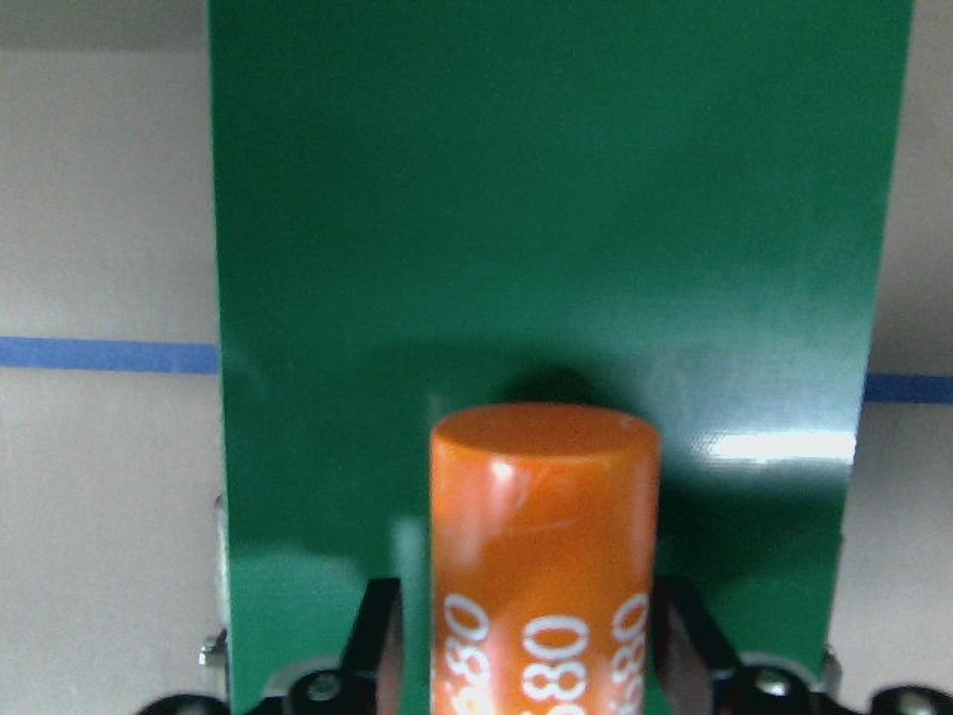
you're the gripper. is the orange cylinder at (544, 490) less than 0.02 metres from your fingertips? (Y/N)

N.

